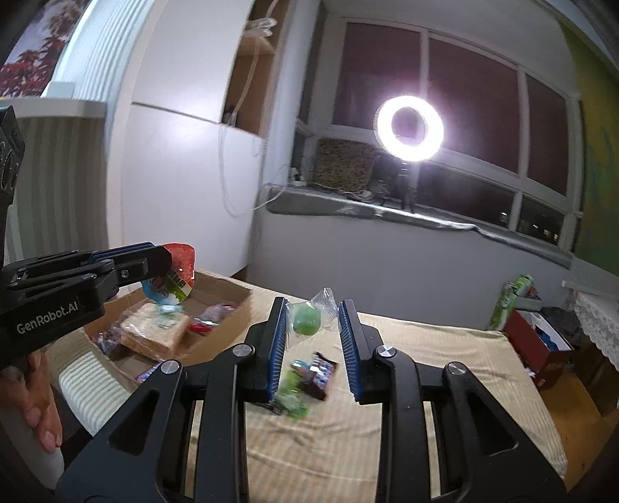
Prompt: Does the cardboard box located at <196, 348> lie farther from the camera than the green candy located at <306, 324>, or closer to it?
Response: Farther.

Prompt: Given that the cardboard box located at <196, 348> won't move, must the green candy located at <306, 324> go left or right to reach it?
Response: Left.

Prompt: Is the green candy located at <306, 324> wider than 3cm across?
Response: No.

